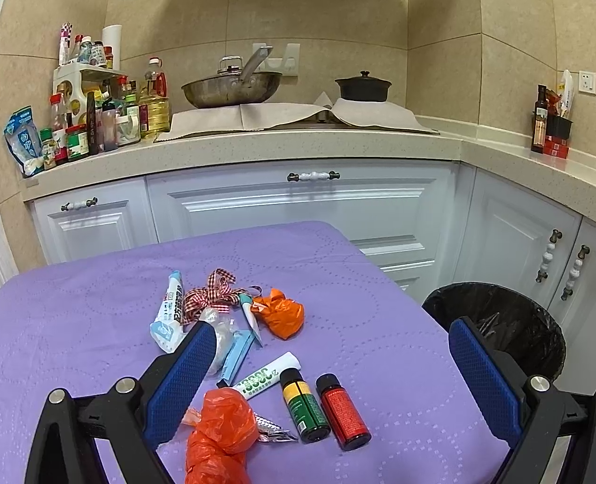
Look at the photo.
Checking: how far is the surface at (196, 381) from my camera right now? around 9.4 cm
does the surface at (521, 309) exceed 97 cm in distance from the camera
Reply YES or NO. NO
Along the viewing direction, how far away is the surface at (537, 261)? around 45.3 cm
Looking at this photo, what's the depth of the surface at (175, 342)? around 27.2 cm
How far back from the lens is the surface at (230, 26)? around 89.5 cm
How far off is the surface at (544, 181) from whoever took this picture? around 39.5 cm
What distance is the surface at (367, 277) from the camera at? around 39.7 cm
